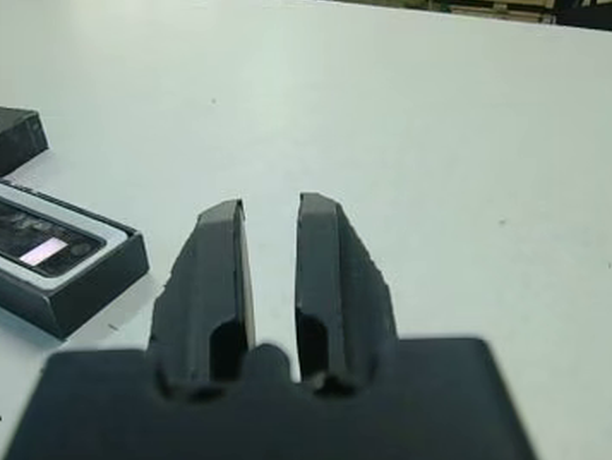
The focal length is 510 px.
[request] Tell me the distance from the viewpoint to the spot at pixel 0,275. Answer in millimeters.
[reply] It's 191 mm away.
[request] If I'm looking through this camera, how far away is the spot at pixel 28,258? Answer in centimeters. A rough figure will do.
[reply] Its depth is about 20 cm.
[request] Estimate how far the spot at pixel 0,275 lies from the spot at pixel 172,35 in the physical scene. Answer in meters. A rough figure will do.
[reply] Close to 0.44 m.
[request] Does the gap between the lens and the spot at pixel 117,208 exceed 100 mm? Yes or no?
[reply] yes
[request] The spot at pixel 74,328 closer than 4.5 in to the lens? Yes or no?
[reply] no
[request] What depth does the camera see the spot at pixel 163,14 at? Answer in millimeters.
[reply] Maybe 641 mm.
